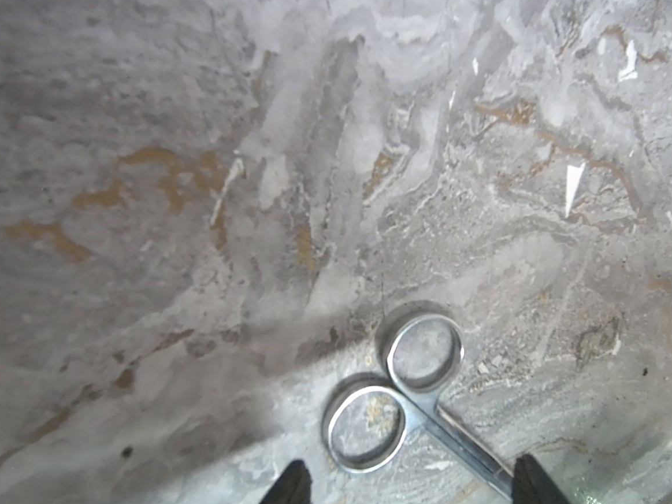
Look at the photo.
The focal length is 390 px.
Looking through the camera, the point at (502,459) is about six inches away.
Depth comparison of the point at (272,188) and the point at (528,414): the farther is the point at (528,414).
From the viewpoint of this photo, the point at (331,2) is four inches away.
The range from the camera to the point at (70,273) is three inches.
From the viewpoint of this photo, the point at (380,94) is four inches away.
A straight line from the point at (331,2) to the point at (528,414) would be six inches long.
